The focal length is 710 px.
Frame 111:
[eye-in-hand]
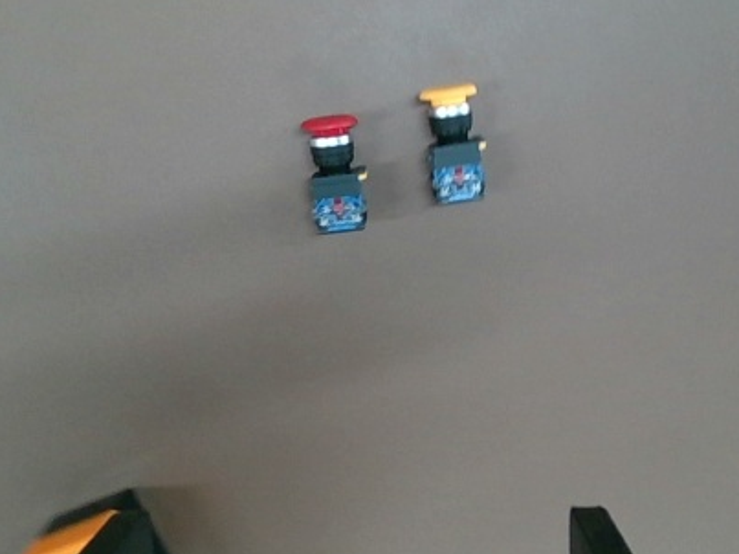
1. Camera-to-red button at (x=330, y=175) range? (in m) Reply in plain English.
Seen from the camera, the red button at (x=330, y=175) lies at a depth of 0.484 m.
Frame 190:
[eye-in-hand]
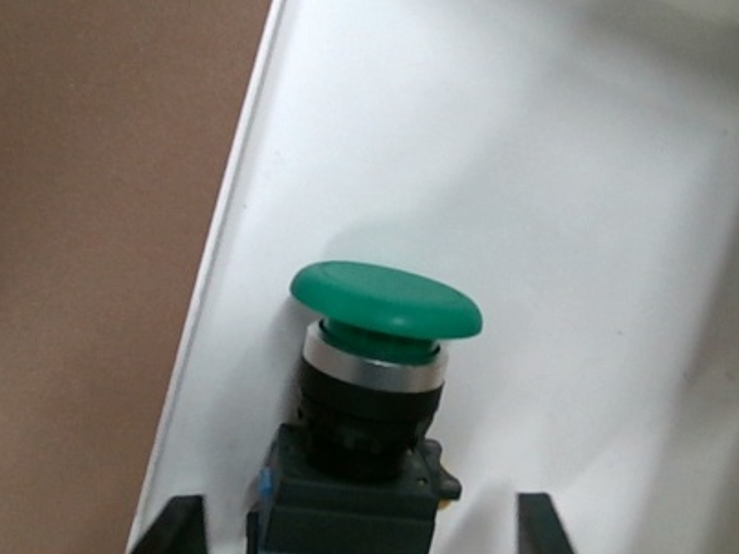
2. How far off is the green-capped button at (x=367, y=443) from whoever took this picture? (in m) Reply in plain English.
The green-capped button at (x=367, y=443) sits 0.138 m from the camera.
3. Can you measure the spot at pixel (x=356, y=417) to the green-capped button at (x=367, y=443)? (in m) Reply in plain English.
Between the spot at pixel (x=356, y=417) and the green-capped button at (x=367, y=443), the distance is 0.006 m.
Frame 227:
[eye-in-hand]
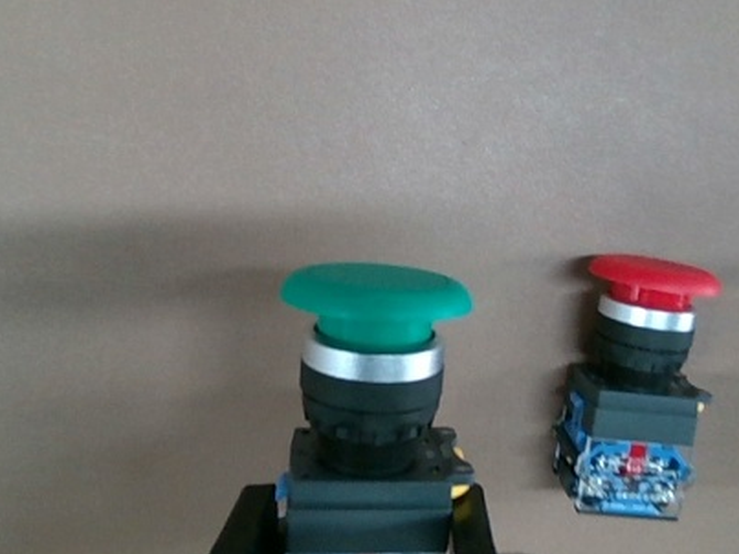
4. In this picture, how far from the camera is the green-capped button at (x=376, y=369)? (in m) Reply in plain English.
The green-capped button at (x=376, y=369) is at a depth of 0.132 m.
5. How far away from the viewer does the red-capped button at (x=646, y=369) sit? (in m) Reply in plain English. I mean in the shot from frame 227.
The red-capped button at (x=646, y=369) is at a depth of 0.203 m.
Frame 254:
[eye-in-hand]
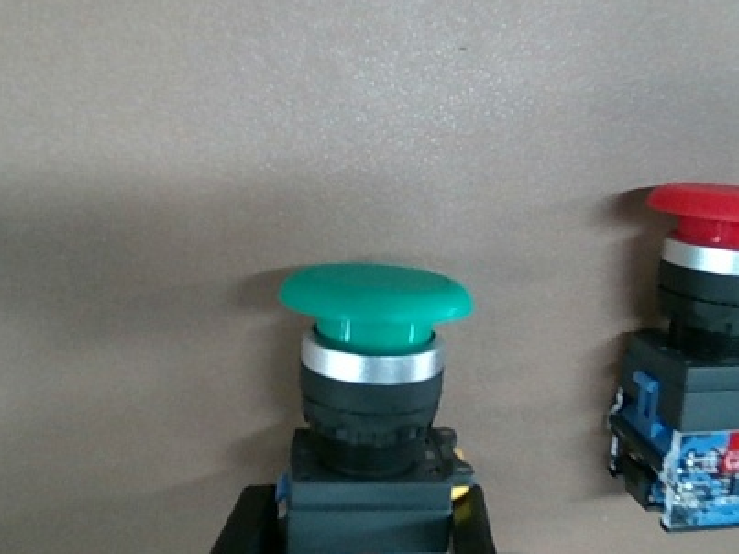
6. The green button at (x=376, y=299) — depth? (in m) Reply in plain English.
The green button at (x=376, y=299) lies at roughly 0.132 m from the camera.
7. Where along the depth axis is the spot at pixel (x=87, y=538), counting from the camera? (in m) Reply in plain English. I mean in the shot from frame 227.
The spot at pixel (x=87, y=538) sits 0.236 m from the camera.
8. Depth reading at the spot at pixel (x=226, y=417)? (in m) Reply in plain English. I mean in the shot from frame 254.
The distance from the camera to the spot at pixel (x=226, y=417) is 0.165 m.
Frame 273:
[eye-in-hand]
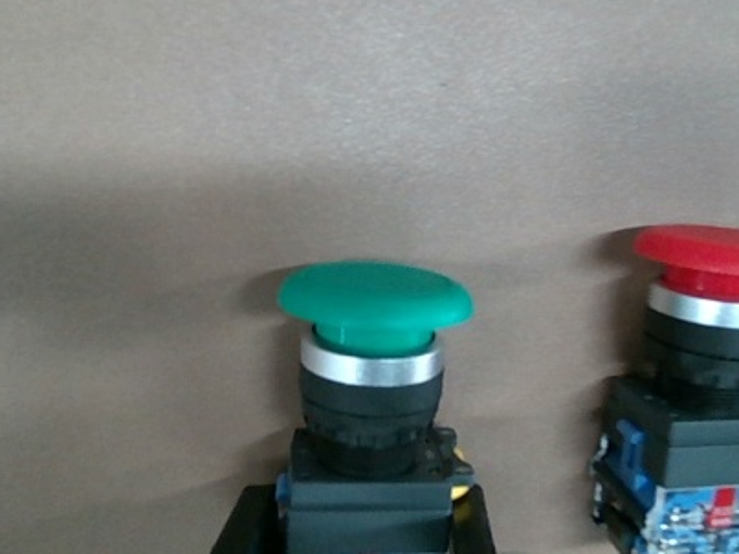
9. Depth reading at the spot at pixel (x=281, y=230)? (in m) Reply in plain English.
Measured from the camera, the spot at pixel (x=281, y=230) is 0.153 m away.
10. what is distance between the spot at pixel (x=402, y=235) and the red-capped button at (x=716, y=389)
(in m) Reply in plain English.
Between the spot at pixel (x=402, y=235) and the red-capped button at (x=716, y=389), the distance is 0.074 m.
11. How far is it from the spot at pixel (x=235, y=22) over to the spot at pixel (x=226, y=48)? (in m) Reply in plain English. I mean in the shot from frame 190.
The segment joining the spot at pixel (x=235, y=22) and the spot at pixel (x=226, y=48) has a length of 0.009 m.
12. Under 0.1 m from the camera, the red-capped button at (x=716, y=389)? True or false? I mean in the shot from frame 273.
false
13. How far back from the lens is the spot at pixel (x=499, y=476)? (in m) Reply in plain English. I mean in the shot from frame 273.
Measured from the camera, the spot at pixel (x=499, y=476) is 0.170 m away.
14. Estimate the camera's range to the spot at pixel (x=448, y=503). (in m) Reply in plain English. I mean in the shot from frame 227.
From the look of it, the spot at pixel (x=448, y=503) is 0.138 m from the camera.
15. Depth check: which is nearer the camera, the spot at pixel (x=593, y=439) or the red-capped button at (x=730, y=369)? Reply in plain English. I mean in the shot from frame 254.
Between the spot at pixel (x=593, y=439) and the red-capped button at (x=730, y=369), the one that comes first in depth is the red-capped button at (x=730, y=369).
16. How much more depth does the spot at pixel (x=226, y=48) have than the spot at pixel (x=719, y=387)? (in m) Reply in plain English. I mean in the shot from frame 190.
The depth gap between the spot at pixel (x=719, y=387) and the farther spot at pixel (x=226, y=48) is 0.054 m.
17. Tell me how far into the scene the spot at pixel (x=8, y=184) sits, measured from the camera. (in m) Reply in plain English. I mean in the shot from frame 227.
The camera sees the spot at pixel (x=8, y=184) at a depth of 0.221 m.
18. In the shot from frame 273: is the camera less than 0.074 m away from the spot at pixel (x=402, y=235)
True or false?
false
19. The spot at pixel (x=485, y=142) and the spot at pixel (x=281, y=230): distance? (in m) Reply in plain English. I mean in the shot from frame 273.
The spot at pixel (x=281, y=230) lies at a distance from the spot at pixel (x=485, y=142) of about 0.049 m.
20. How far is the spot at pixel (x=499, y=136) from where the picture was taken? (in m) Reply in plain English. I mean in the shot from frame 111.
The distance from the camera to the spot at pixel (x=499, y=136) is 0.498 m.
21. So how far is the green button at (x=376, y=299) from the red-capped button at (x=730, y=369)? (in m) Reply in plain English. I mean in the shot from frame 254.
The real-world distance between the green button at (x=376, y=299) and the red-capped button at (x=730, y=369) is approximately 0.080 m.
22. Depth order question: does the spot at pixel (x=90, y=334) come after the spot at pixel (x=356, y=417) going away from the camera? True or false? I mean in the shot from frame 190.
true
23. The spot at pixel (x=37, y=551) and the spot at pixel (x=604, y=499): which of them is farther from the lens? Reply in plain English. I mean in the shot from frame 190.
Of the spot at pixel (x=37, y=551) and the spot at pixel (x=604, y=499), the camera is farther from the spot at pixel (x=37, y=551).
